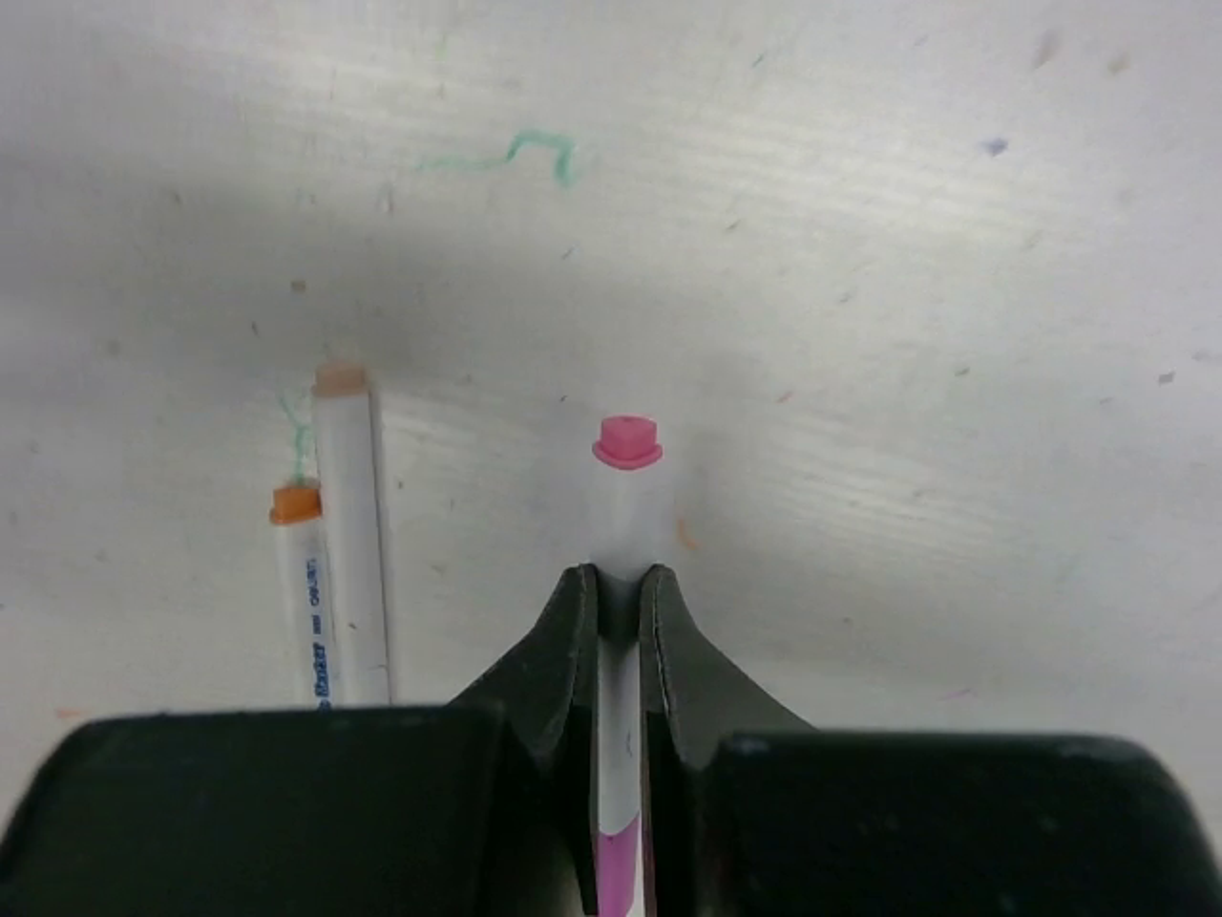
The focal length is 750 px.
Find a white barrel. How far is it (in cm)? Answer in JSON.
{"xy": [340, 386], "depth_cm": 18.0}
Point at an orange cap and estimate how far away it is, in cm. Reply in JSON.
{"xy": [294, 501], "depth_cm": 18.7}
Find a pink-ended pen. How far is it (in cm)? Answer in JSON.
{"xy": [631, 488], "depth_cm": 13.3}
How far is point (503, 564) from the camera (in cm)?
19.0
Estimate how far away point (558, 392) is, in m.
0.178
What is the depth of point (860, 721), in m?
0.197
